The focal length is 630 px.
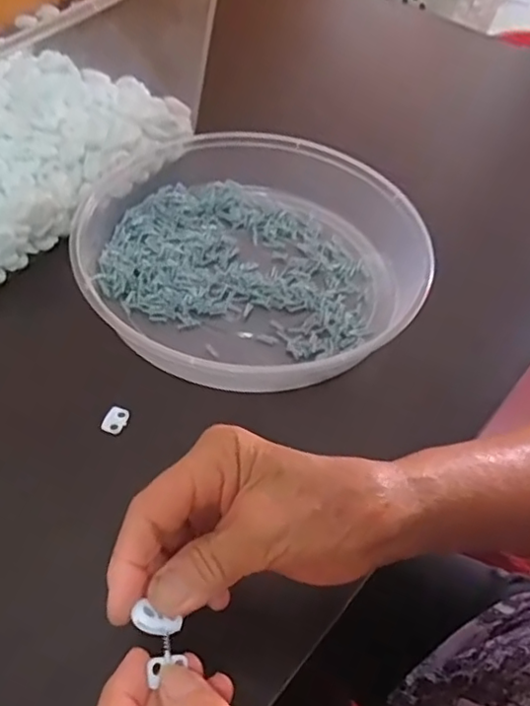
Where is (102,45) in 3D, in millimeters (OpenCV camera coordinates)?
(-175, -304, 750)

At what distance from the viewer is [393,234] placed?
0.51 metres

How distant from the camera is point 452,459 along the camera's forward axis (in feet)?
0.92

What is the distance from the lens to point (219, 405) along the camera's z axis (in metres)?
0.41

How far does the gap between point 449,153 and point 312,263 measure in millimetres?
276

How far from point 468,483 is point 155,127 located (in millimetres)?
384

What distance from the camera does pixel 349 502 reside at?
239 millimetres

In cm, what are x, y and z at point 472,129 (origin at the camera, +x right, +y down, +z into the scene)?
(19.5, -19.9, 70.4)

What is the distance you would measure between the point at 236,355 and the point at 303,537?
208 millimetres

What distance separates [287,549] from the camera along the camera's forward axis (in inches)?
9.12

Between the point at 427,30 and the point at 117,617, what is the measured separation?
0.73 metres

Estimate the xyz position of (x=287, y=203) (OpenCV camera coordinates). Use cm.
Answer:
(1.5, -10.6, 53.7)

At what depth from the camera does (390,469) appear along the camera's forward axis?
10.27 inches

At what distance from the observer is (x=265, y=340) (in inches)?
17.30

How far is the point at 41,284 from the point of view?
1.509 feet

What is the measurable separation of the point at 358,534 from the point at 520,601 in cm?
30.9

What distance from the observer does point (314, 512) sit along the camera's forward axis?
0.772ft

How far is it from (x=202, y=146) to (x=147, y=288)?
14.6 centimetres
